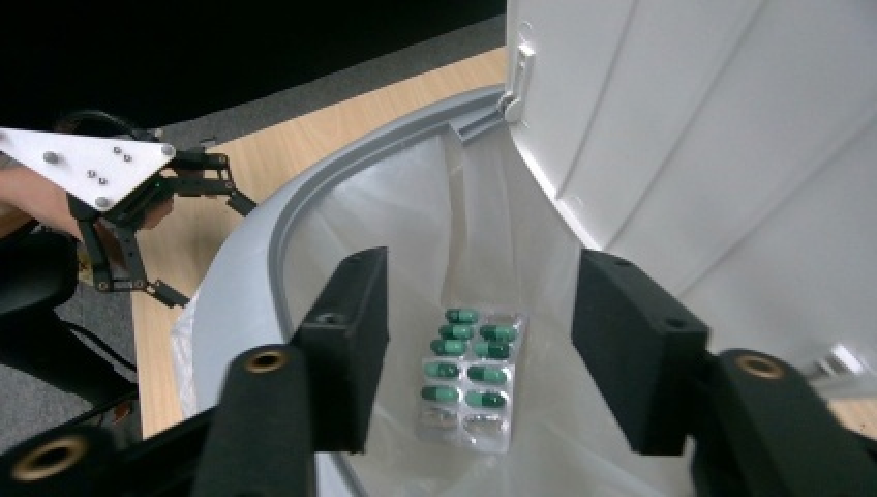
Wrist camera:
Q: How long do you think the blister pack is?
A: approximately 3.0 inches
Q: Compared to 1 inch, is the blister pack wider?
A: yes
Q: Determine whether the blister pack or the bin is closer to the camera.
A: the bin
